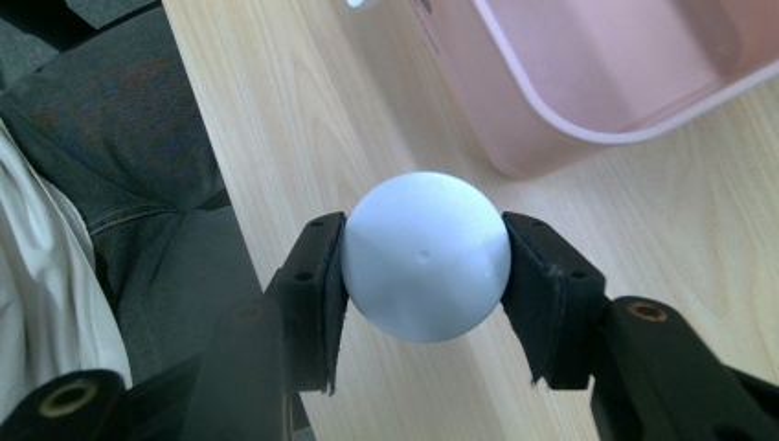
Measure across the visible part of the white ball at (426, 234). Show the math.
Physical span ≈ 3.8 cm
Edge pixels: (426, 173), (426, 340)
Span in pixels = 340 − 173 = 167 px
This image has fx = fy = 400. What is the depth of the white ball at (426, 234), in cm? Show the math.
Distance from the camera = focal length × physical span ÷ span in pixels = 400 × 3.8 ÷ 167 = 9.1 cm
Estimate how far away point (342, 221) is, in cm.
10.6
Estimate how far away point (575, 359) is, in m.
0.07
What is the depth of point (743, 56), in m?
0.21
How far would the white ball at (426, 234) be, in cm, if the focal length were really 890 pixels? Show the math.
Distance from the camera = focal length × physical span ÷ span in pixels = 890 × 3.8 ÷ 167 = 20.3 cm
